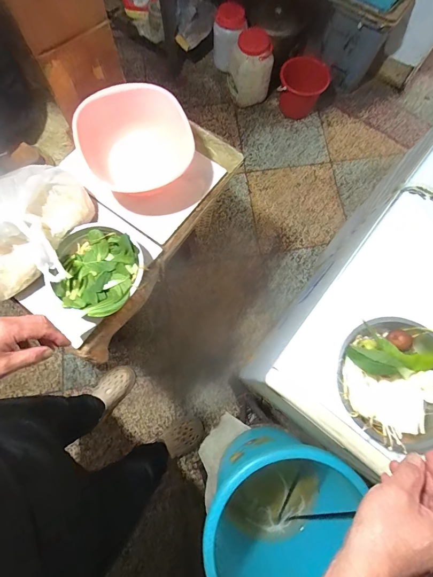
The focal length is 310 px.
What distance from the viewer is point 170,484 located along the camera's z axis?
1203mm

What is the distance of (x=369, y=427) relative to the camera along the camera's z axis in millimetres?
449

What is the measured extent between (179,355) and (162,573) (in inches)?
29.90

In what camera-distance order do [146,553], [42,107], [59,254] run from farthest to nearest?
[146,553]
[42,107]
[59,254]

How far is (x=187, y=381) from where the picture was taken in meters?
1.310

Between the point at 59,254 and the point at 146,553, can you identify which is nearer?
the point at 59,254

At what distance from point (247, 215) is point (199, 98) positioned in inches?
27.06

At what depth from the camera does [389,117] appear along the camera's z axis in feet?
5.195

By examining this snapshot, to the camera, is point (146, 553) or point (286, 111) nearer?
point (146, 553)

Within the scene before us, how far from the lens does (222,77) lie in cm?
158.7

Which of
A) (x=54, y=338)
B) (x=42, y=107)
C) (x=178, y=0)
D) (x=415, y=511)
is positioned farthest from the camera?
(x=178, y=0)

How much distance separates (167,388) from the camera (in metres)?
1.296

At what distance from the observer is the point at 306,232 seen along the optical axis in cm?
144.1

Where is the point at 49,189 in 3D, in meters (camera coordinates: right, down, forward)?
(-0.332, -0.196, 0.625)

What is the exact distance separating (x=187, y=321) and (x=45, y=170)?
869mm

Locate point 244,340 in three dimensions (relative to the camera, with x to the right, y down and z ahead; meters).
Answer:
(0.122, 0.227, 1.367)

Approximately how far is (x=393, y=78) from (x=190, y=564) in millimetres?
2299

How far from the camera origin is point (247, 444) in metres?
0.757

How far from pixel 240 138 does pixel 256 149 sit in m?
0.104

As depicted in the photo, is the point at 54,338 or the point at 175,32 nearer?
the point at 54,338

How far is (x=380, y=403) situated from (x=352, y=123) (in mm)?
1572

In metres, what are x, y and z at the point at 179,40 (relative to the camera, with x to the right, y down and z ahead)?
(-0.170, -1.139, 1.440)

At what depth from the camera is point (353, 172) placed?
1.516 meters
